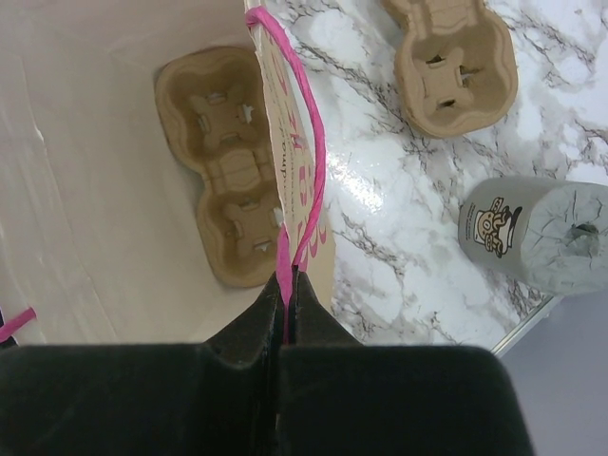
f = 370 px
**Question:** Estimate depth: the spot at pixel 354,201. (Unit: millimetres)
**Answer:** 412 mm

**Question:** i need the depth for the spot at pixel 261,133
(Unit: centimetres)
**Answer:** 36 cm

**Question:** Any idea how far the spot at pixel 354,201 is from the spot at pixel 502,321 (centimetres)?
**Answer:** 24 cm

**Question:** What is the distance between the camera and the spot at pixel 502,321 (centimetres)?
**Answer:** 45 cm

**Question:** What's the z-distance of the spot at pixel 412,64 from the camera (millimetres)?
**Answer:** 338 mm

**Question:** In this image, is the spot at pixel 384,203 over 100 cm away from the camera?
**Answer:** no

